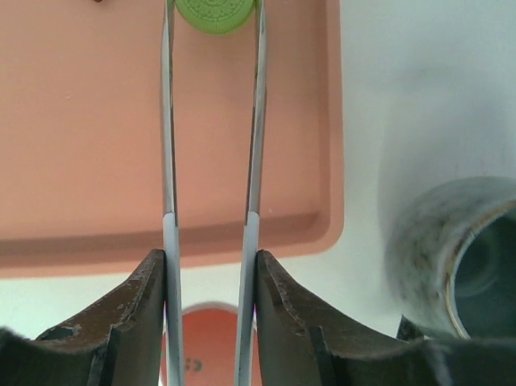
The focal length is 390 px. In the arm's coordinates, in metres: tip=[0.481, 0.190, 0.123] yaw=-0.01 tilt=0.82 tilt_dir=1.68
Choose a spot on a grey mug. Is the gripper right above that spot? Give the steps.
Grey mug: pixel (497, 258)
Going straight down, the gripper lands at: (232, 227)
Gap right in the picture ≈ 0.162 m
Gap up in the picture ≈ -0.017 m
Picture right, in the arm's axes = (cos(yaw), sin(yaw)) = (cos(-0.01), sin(-0.01)) = (1.000, -0.010)
Picture up, in the arm's axes = (-sin(yaw), cos(yaw)) = (0.010, 1.000)
Move = gap right * picture right + gap up * picture up = 0.162 * (1.000, -0.010) + (-0.017) * (0.010, 1.000) = (0.162, -0.019) m
New position = tip + move = (0.481, 0.190) + (0.162, -0.019) = (0.643, 0.171) m
Distance to move = sqrt(0.162^2 + (-0.019)^2) = 0.163 m
Lined up (within 0.02 m)? 0.163 >= 0.02, so no
